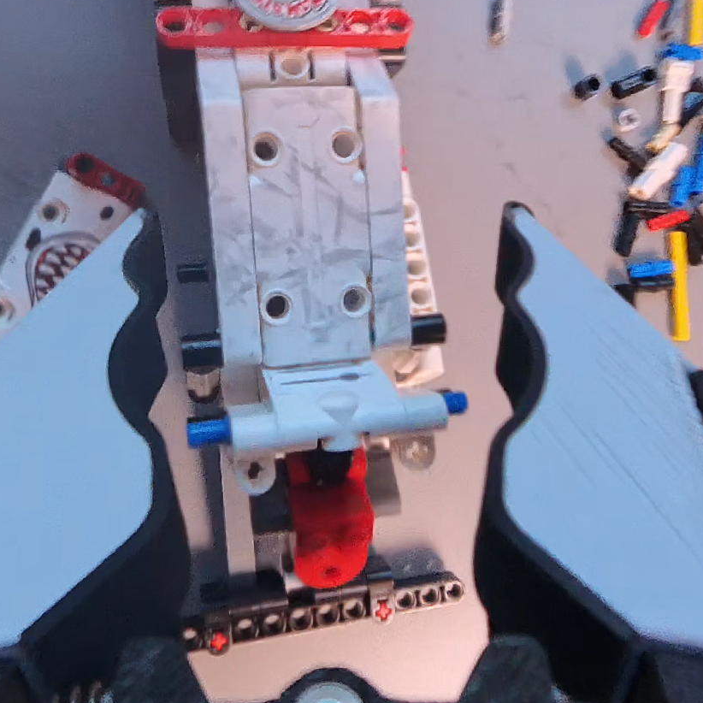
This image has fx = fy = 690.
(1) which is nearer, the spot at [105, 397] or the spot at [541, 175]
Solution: spot at [105, 397]
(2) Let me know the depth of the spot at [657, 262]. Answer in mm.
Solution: 248
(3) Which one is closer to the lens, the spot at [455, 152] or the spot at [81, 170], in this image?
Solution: spot at [81, 170]
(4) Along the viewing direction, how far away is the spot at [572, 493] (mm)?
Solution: 77
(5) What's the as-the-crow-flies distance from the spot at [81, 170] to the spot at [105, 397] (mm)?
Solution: 136
